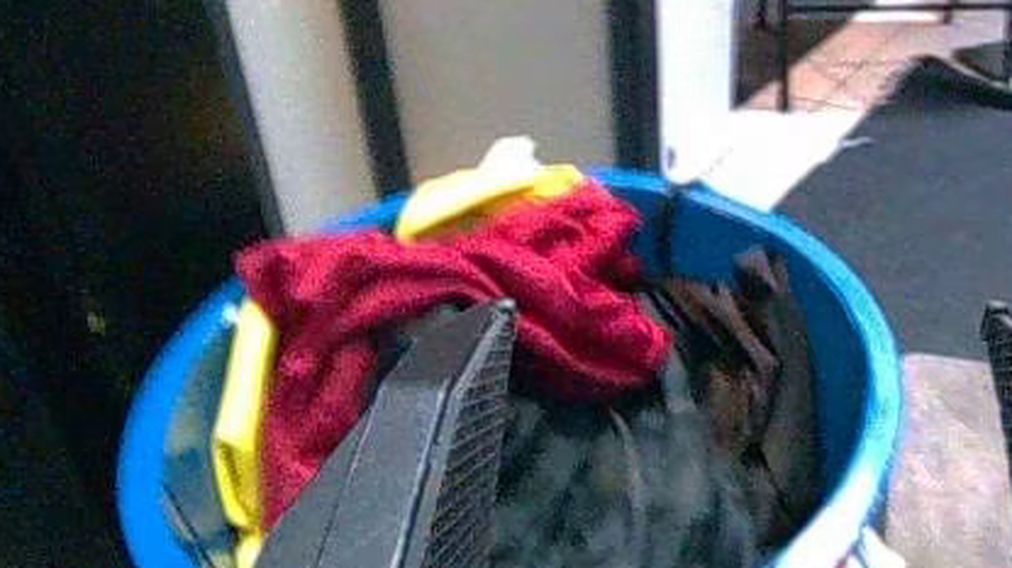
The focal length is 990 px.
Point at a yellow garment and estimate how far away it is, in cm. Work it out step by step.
Position in the image: (242, 408)
Endpoints: (235, 527), (249, 300)
Span in the image = sqrt((249 - 235)^2 + (527 - 300)^2) = 227 px
True span: about 9.8 cm
Distance = focal length * true span / span in the image = 990 * 9.8 / 227 = 42.7 cm
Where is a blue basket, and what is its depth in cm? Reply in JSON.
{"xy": [854, 359], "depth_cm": 42.7}
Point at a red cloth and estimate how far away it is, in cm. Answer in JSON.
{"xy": [335, 288], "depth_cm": 44.3}
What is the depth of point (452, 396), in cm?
8.5
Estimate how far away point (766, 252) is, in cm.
48.3
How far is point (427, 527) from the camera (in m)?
0.074
